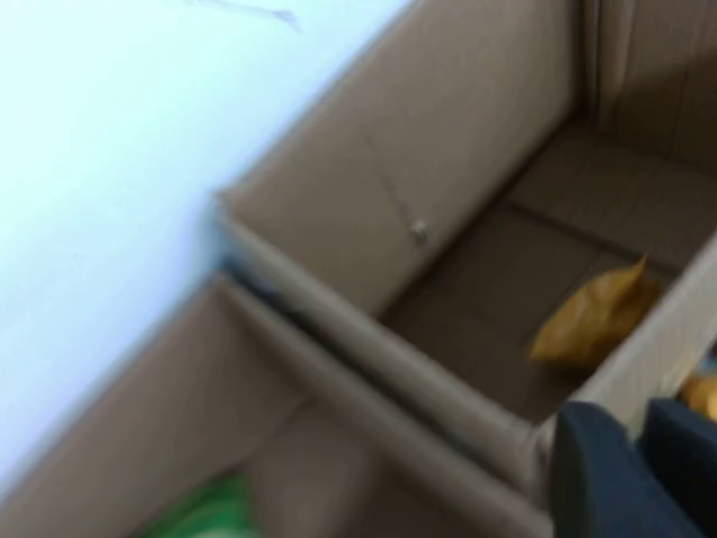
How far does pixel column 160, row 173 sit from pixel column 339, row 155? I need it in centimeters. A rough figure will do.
Around 10 cm.
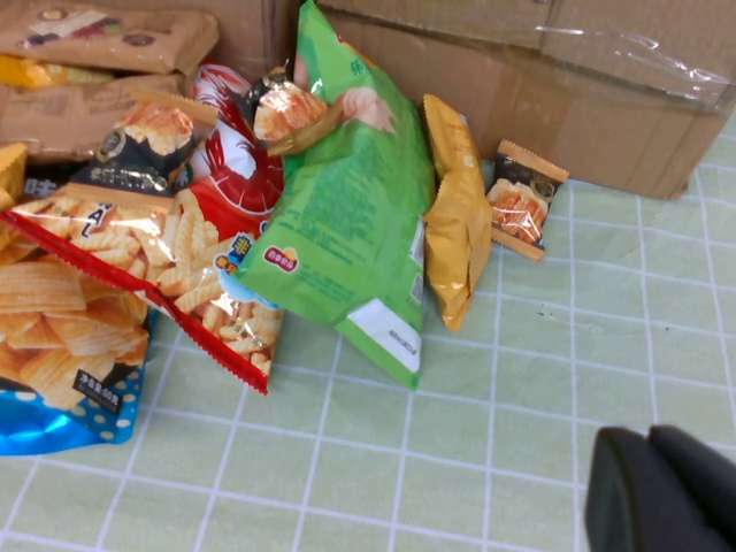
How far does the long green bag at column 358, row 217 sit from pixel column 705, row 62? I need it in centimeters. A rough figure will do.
Around 22 cm.
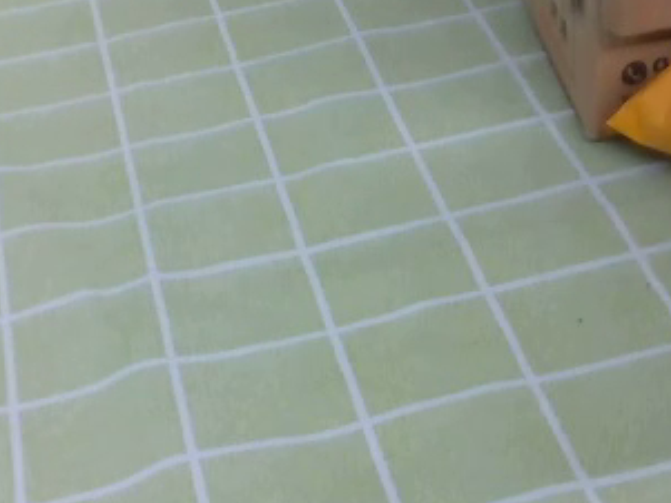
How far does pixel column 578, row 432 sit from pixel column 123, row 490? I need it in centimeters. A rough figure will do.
Around 13 cm.
